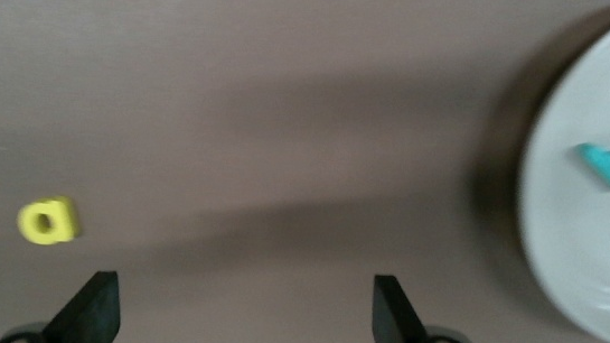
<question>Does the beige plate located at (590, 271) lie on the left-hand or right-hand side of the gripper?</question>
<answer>right</answer>
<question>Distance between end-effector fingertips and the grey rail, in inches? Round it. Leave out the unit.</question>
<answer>not in the image</answer>
